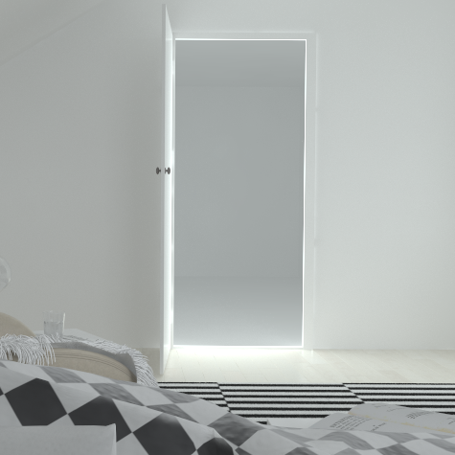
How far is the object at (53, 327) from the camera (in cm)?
253.0
